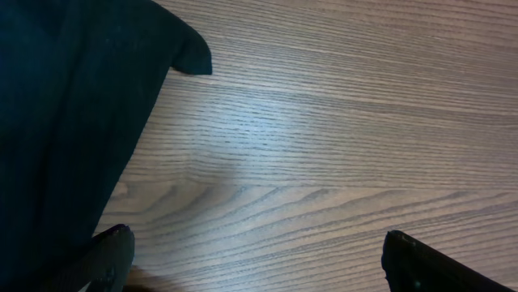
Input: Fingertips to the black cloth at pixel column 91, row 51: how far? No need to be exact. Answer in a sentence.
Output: Distance from the claw tips to the black cloth at pixel column 91, row 51 is estimated at 7 inches.
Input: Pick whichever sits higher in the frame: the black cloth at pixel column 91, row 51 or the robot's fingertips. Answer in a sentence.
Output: In the frame, the black cloth at pixel column 91, row 51 appears higher than the robot's fingertips.
